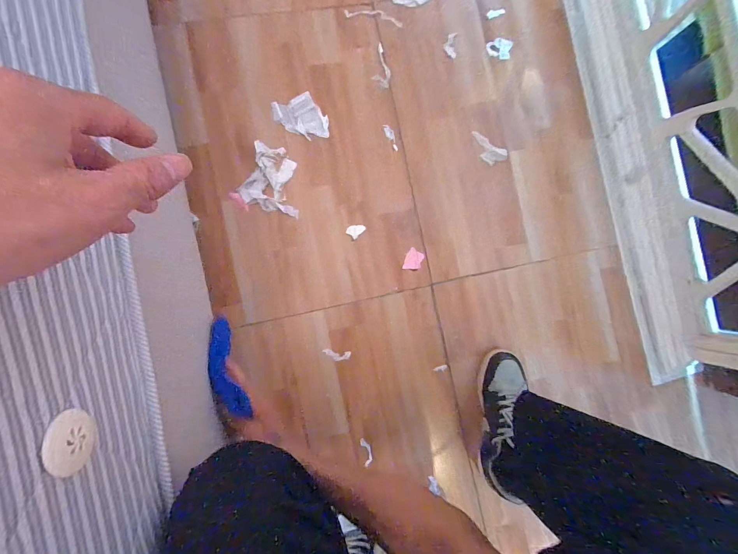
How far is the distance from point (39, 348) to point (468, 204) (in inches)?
25.60

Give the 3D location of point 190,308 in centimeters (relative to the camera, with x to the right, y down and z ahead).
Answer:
(-25.4, 4.5, 44.0)

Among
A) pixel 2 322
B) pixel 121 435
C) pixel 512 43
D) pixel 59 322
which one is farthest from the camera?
pixel 512 43

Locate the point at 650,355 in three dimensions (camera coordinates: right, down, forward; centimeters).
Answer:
(60.7, 17.0, 66.8)

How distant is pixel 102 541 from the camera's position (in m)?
0.210

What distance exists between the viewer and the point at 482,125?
2.158 feet

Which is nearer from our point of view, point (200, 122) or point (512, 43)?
point (200, 122)

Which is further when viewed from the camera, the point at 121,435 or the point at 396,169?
the point at 396,169

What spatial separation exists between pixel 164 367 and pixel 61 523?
0.222 metres

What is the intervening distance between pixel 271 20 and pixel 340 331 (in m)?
0.633

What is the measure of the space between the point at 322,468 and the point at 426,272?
42.5 centimetres

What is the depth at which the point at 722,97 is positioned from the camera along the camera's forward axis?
519 millimetres

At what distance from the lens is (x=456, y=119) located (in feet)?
2.132

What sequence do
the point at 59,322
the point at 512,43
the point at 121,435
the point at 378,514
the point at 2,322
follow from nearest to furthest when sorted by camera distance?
the point at 2,322 < the point at 59,322 < the point at 121,435 < the point at 378,514 < the point at 512,43

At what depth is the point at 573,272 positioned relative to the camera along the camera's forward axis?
68.0 cm

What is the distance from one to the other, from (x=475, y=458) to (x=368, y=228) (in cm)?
51.6

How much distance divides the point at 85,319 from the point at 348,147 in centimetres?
52.1

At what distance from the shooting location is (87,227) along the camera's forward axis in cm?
12.9

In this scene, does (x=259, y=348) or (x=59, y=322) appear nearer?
(x=59, y=322)

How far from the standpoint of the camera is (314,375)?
60.9 cm

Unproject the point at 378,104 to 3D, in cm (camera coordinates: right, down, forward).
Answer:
(2.0, -35.2, 63.5)

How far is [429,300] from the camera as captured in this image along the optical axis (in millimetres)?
630

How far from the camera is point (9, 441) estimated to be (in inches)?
6.45
